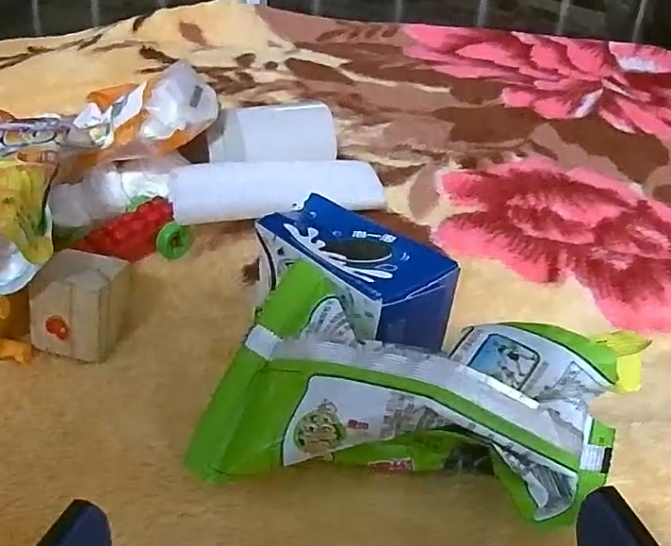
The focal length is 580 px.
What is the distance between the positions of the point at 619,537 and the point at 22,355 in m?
0.22

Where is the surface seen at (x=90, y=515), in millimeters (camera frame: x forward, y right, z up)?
(92, -45, -43)

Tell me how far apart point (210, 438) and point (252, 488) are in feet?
0.07

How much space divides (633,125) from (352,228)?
39.0 cm

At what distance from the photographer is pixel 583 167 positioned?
417 millimetres

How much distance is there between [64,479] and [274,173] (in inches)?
7.89

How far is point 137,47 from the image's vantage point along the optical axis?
0.55 metres

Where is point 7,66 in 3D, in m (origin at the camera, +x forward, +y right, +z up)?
(0.529, -0.353, 0.234)

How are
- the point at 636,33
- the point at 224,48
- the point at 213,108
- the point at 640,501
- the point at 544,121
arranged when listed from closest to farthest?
the point at 640,501
the point at 213,108
the point at 544,121
the point at 224,48
the point at 636,33

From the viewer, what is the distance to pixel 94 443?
0.601 ft

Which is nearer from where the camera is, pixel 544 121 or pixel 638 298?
pixel 638 298

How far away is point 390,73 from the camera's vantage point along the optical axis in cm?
53.0

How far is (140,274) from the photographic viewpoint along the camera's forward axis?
28.5 cm

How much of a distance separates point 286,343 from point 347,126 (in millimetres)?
283

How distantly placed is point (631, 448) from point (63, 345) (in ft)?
0.78

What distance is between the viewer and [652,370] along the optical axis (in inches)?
10.13

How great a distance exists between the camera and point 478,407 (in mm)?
153

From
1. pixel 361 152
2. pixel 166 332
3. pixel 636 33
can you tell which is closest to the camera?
pixel 166 332

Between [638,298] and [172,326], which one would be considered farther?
[638,298]

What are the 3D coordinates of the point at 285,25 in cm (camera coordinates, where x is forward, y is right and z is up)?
(60.4, -5.6, 27.6)

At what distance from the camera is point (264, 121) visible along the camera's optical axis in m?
0.32

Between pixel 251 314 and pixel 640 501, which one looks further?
pixel 251 314

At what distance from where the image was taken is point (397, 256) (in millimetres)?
223
